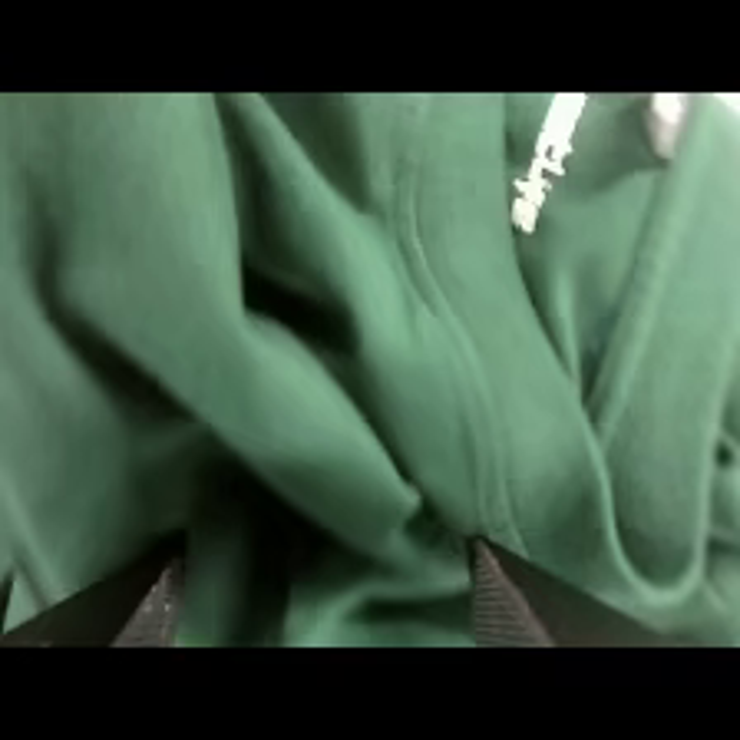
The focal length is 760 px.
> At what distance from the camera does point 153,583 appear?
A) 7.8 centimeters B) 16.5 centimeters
B
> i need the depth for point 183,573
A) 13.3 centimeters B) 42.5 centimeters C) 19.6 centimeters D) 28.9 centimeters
C
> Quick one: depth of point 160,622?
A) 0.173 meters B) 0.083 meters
A
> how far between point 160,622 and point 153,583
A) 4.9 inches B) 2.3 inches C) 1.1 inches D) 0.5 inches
D
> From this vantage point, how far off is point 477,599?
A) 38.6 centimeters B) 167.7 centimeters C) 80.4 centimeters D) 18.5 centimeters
D
